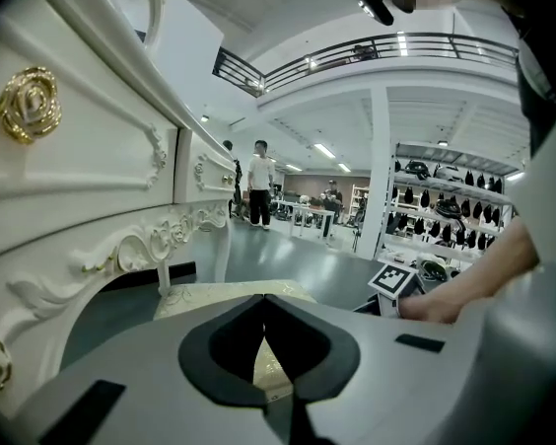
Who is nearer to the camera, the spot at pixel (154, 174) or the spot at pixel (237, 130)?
The spot at pixel (154, 174)
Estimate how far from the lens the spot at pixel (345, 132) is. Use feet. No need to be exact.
Approx. 10 ft
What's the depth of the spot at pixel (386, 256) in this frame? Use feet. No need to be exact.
Approx. 7 ft
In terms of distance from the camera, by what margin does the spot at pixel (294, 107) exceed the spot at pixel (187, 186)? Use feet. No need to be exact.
Approx. 6 ft
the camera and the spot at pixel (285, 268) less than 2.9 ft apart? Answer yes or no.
No
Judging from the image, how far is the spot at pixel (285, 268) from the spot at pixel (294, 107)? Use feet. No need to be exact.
Approx. 8 ft
